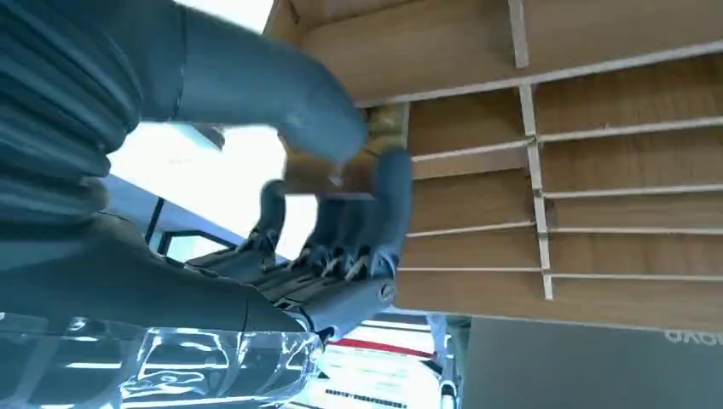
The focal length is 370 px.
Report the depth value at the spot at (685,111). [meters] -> 0.121 m.
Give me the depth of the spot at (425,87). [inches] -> 5.5 in.
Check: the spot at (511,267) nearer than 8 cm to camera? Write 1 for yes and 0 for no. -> 0
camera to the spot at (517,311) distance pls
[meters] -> 0.211 m.
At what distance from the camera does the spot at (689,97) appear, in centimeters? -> 12.2 cm.
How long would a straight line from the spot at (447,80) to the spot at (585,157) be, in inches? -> 2.8 in.
